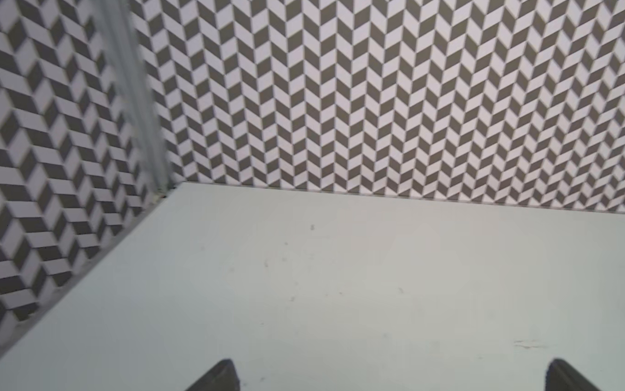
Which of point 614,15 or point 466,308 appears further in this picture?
point 614,15

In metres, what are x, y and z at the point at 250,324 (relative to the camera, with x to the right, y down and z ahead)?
(-0.062, 0.133, 0.358)

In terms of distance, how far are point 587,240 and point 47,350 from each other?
721 mm

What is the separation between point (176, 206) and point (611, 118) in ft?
2.498

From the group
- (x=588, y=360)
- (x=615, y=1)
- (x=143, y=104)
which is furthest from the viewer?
(x=143, y=104)

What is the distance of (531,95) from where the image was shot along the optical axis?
1.499 ft

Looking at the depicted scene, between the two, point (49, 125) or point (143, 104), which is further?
point (143, 104)

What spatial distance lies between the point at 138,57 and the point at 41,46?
11.0cm

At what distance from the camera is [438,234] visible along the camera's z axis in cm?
47.1

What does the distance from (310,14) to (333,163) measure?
0.224 meters

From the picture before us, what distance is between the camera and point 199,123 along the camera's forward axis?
1.889ft

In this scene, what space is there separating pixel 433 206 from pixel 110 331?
1.536 feet

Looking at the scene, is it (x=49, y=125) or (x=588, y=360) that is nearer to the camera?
(x=588, y=360)

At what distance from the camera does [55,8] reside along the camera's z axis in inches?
18.46

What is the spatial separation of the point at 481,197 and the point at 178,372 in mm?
536

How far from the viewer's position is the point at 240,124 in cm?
56.2

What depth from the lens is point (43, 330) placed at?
1.235ft

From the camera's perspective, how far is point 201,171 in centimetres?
61.9

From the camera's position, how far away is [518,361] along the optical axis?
0.290 meters

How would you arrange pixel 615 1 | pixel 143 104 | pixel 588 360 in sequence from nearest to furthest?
pixel 588 360 → pixel 615 1 → pixel 143 104

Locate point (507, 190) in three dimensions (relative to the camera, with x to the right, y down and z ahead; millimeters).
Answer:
(386, -9, 542)

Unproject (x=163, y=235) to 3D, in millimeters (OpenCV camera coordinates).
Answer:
(-201, 55, 499)

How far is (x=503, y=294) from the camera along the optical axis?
0.364 metres
